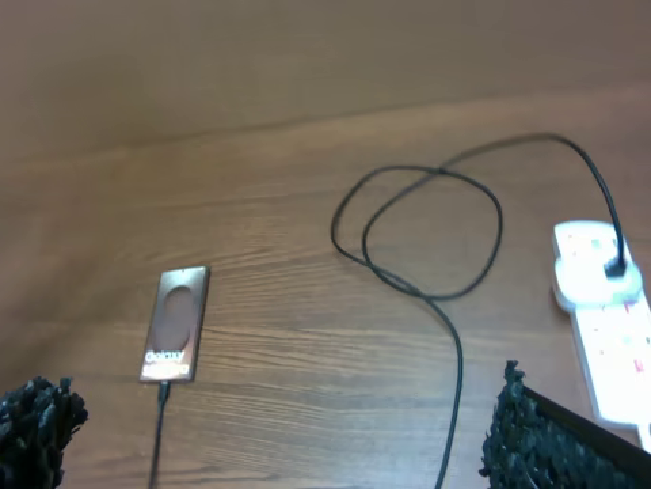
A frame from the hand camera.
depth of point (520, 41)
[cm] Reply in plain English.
The camera is 61.1 centimeters from point (520, 41).

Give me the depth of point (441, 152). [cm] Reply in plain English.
About 64.2 centimeters from the camera.

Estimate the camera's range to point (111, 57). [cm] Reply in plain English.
About 67.7 centimeters from the camera.

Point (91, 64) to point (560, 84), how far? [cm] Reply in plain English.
roughly 72.6 centimeters

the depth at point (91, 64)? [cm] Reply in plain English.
Estimated at 68.9 centimeters.

